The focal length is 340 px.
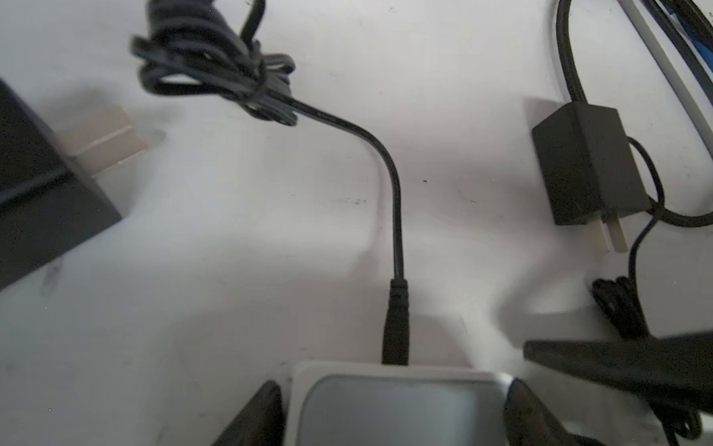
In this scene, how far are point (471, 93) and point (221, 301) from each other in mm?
136

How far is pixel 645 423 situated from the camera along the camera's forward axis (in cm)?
13.7

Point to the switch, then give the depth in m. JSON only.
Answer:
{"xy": [396, 440], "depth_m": 0.088}

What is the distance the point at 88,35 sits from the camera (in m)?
0.117

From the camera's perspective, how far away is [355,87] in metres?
0.139

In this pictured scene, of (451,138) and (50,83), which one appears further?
(451,138)

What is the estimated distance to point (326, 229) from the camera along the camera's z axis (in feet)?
0.397

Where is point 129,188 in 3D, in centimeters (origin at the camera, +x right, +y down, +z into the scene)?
(-6.7, -1.0, 10.9)

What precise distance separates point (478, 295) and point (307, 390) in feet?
0.249

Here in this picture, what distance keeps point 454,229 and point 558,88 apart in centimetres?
11.5

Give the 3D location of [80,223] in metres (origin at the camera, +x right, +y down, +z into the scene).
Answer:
(-0.069, 0.000, 0.093)

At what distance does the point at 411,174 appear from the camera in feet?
0.446

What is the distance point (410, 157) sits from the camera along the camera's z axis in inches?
5.43

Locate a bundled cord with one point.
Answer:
[210,45]

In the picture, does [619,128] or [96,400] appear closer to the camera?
[96,400]

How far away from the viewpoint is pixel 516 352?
0.129 metres

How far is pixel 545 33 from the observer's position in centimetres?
19.0

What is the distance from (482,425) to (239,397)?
6.9cm

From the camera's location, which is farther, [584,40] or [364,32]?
[584,40]

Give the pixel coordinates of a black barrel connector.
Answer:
(395,325)
